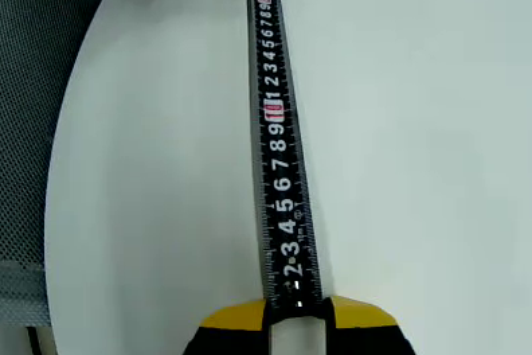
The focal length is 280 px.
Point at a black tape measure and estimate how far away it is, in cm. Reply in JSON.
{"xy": [290, 269], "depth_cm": 11.8}
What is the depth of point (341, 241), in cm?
13.7
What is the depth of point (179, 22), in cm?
19.1
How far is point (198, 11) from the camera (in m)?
0.194
